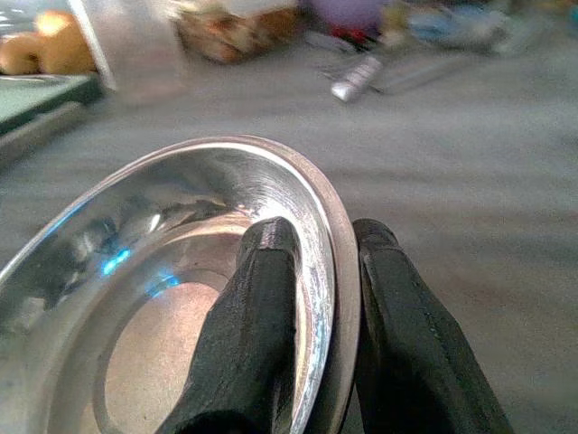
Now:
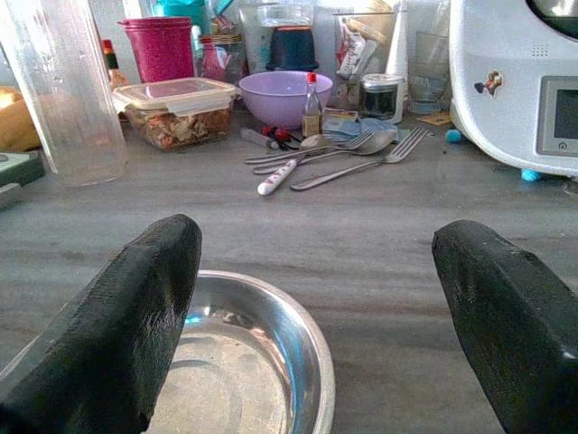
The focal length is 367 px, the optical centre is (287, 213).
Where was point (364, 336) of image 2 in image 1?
[501, 250]
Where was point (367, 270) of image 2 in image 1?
[489, 174]
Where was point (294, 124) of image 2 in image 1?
[368, 22]
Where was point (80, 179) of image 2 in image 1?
[140, 96]
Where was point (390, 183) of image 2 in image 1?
[501, 78]
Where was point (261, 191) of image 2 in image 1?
[339, 96]
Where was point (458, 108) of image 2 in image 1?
out of view
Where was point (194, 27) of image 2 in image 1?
out of view
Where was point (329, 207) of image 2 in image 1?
[425, 107]
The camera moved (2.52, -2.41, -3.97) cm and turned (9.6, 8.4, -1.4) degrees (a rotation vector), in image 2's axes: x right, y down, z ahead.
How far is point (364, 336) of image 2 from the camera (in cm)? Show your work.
Same point in image 1: (501, 250)
Lens distortion: small
Corrected for the turn = (501, 250) rotated by (-9.6, -8.4, 1.4) degrees = (438, 313)
Disparity in x = 438 - 364 = 74 px
Pixels from centre = 438 - 287 = 151 px
Depth = (focal length × move right - pixels from centre × move ahead) / disparity = (367 × 2.52 - 151 × (-3.97)) / 74 = (924.84 - (-599.47)) / 74 = 1524.31 / 74 = 20.6 cm
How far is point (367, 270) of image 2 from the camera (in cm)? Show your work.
Same point in image 1: (489, 174)
Lens distortion: small
Corrected for the turn = (489, 174) rotated by (-9.6, -8.4, 1.4) degrees = (423, 240)
Disparity in x = 423 - 367 = 56 px
Pixels from centre = 423 - 287 = 136 px
Depth = (focal length × move right - pixels from centre × move ahead) / disparity = (367 × 2.52 - 136 × (-3.97)) / 56 = (924.84 - (-539.92)) / 56 = 1464.76 / 56 = 26.2 cm
